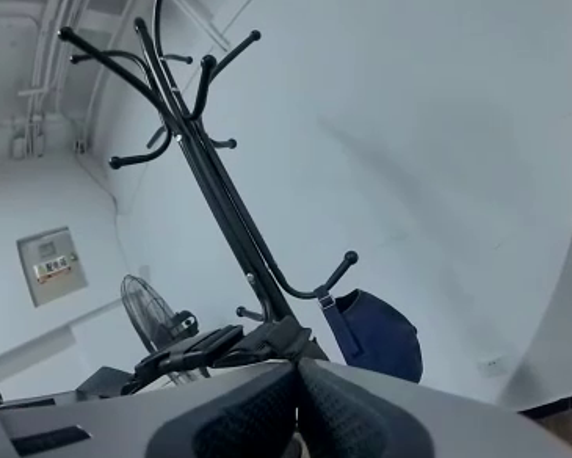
Distance of the dark blue bag at pixel (373, 334) from the lens?
Options: 59.4 centimetres | 29.9 centimetres

29.9 centimetres

Distance of the black coat rack at pixel (212, 176) from the lens?
Options: 51.6 centimetres | 36.6 centimetres | 72.6 centimetres | 102.2 centimetres

36.6 centimetres

Distance of the spot at pixel (217, 105) from the lens?
Options: 109.2 centimetres | 77.3 centimetres

109.2 centimetres

